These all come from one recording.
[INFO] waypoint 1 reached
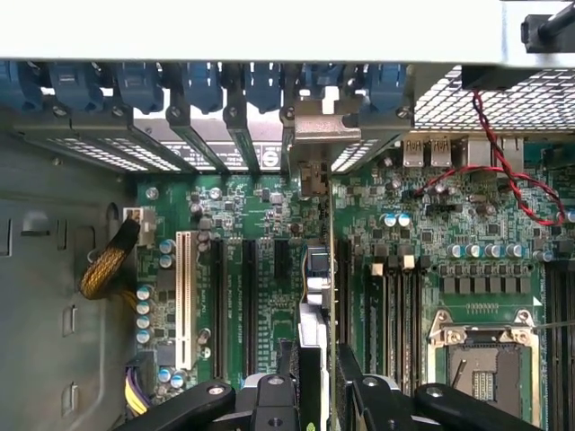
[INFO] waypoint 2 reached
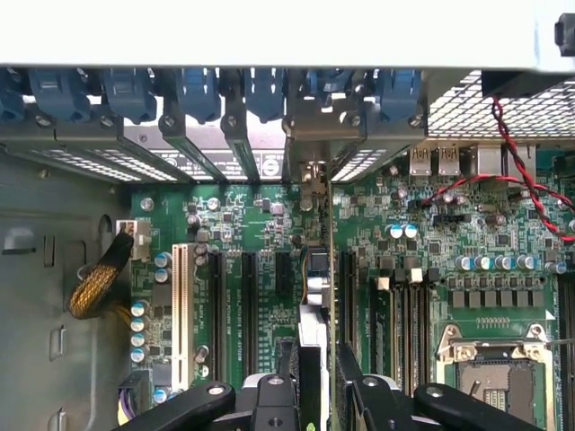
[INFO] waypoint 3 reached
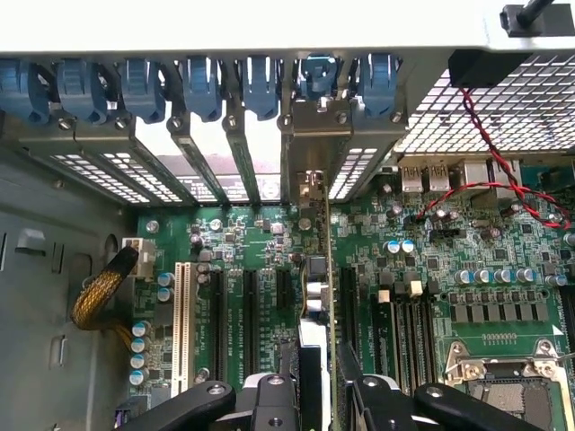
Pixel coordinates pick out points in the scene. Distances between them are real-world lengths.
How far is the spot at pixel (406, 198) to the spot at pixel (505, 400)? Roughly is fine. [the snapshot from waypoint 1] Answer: In the real scene, the spot at pixel (406, 198) and the spot at pixel (505, 400) are separated by 15 cm, point to point.
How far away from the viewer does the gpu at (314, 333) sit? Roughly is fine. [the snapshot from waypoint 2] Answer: The camera is separated from the gpu at (314, 333) by 13 cm.
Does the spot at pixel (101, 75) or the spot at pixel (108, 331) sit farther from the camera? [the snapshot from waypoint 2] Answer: Seen from the camera, of the spot at pixel (101, 75) and the spot at pixel (108, 331) the further one is the spot at pixel (108, 331).
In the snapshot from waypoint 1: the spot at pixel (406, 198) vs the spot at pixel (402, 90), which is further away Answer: Between the spot at pixel (406, 198) and the spot at pixel (402, 90), the more distant from the lens is the spot at pixel (406, 198).
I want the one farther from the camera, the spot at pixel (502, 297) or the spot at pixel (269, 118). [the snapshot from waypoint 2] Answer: Given the spot at pixel (502, 297) and the spot at pixel (269, 118), the farther one from the lens is the spot at pixel (502, 297).
